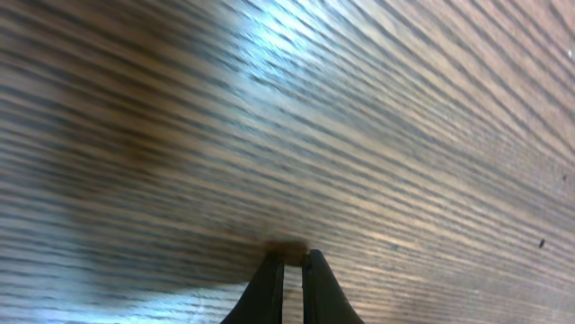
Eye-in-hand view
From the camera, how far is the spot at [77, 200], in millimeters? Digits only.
71
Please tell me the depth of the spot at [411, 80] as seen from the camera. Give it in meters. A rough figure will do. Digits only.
0.09
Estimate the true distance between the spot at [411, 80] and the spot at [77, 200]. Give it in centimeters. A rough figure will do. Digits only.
10
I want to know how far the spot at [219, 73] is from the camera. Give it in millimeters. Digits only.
73
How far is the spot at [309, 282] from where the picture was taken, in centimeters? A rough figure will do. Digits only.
8
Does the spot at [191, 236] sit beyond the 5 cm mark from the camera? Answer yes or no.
Yes
